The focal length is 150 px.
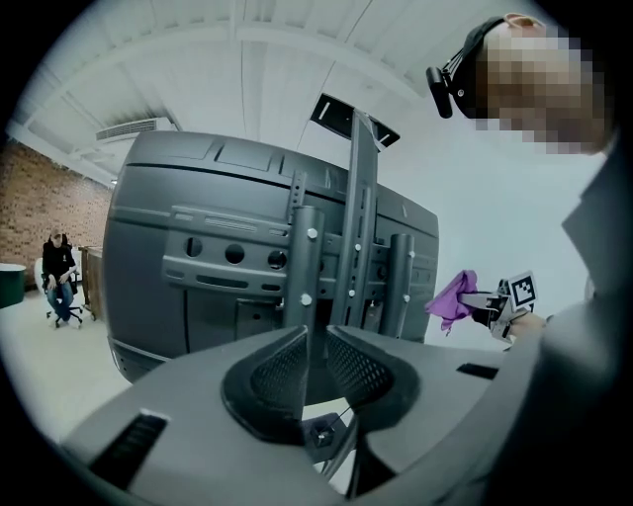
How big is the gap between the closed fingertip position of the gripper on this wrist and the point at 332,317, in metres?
0.187

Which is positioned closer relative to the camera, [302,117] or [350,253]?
[350,253]

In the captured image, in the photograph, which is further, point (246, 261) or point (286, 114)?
point (286, 114)

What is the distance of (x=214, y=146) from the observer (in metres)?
0.295

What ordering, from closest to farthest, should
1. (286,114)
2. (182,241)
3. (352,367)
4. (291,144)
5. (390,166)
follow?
(352,367)
(182,241)
(390,166)
(286,114)
(291,144)

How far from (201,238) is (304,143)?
98.69 inches

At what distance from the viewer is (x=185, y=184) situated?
0.260m

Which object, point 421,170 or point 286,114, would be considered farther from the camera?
point 286,114

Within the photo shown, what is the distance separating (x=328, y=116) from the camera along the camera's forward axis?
0.359 metres

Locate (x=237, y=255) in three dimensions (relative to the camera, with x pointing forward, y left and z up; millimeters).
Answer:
(229, 132, -10)

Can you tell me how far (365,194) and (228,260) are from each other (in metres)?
0.303

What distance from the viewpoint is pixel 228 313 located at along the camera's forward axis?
0.271 m

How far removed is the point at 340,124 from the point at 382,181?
110.8 cm

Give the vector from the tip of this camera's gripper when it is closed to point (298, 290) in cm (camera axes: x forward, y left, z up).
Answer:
(9.7, 3.5, -0.5)

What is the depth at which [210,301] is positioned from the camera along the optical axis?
261 millimetres

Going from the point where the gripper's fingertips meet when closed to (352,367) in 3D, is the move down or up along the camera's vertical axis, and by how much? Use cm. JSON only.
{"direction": "down", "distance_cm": 2.1}

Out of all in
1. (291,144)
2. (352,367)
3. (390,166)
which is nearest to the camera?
(352,367)

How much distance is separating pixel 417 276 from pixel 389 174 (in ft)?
3.948

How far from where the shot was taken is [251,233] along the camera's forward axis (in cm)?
23.2

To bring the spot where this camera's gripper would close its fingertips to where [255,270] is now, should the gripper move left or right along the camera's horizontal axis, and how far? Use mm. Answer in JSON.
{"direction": "left", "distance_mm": 109}

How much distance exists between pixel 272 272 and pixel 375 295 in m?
0.236

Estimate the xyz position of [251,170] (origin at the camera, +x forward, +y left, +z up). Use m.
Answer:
(0.319, 0.159, 0.192)

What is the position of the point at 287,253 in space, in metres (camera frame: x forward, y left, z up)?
(0.248, 0.051, -0.007)

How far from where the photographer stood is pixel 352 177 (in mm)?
299

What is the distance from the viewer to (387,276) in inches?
12.82

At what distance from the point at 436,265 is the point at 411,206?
0.266 metres

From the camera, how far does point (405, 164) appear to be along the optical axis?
1.041 m
